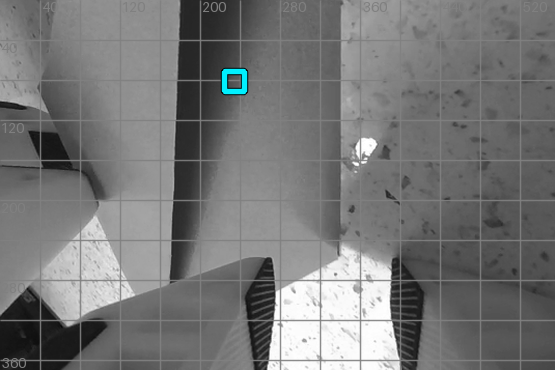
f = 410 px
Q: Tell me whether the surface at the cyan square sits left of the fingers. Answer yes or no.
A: yes
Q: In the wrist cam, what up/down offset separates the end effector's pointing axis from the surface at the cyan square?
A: up 3.8 centimetres
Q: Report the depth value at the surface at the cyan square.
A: 10.1 centimetres
